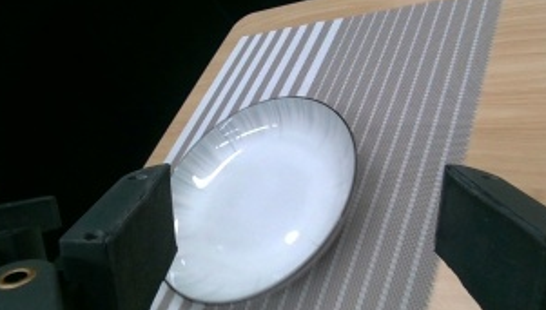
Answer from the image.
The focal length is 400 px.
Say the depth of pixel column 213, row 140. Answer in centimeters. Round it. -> 36 cm
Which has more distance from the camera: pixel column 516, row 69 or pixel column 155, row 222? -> pixel column 516, row 69
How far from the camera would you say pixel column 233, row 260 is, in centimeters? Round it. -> 29 cm
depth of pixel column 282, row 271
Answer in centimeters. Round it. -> 26 cm
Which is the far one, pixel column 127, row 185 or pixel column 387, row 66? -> pixel column 387, row 66
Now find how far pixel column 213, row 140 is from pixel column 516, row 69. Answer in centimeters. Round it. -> 25 cm
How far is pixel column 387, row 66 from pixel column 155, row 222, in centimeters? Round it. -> 30 cm
